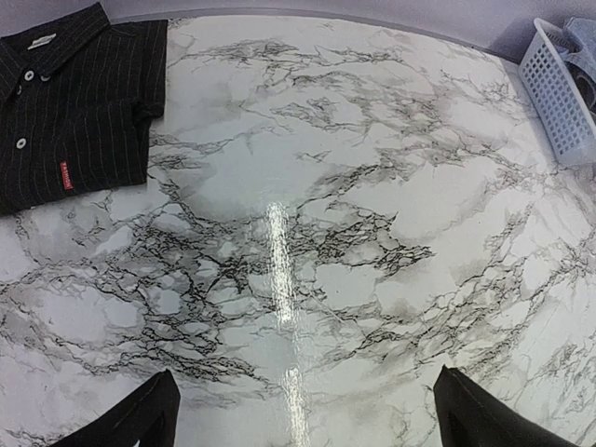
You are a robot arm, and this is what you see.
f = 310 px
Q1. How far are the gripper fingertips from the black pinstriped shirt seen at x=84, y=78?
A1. About 343mm

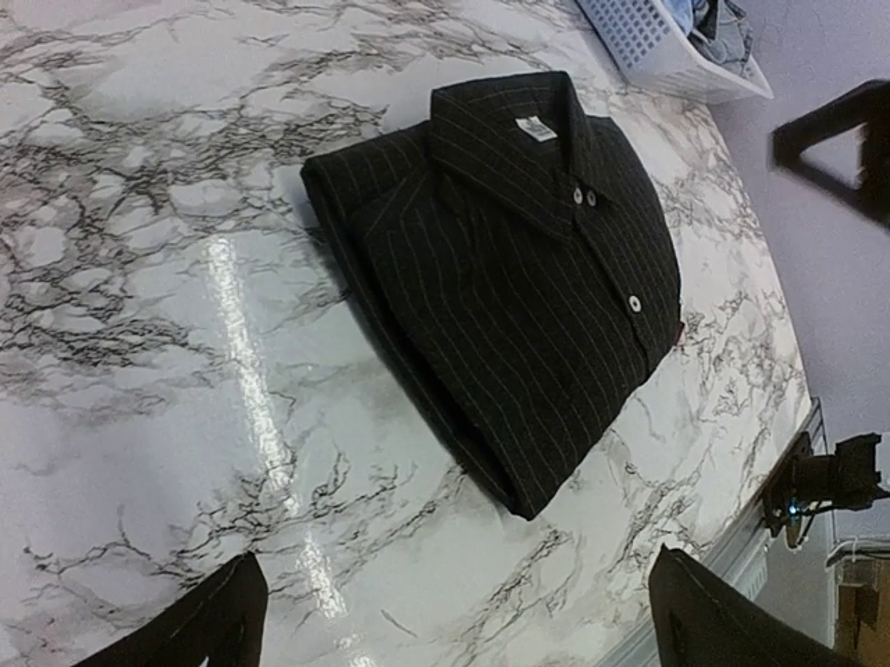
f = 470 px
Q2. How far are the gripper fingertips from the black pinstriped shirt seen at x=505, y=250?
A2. About 207mm

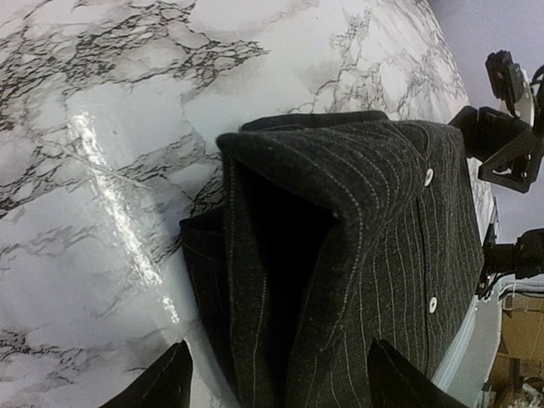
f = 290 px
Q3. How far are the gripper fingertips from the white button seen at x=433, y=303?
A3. About 138mm

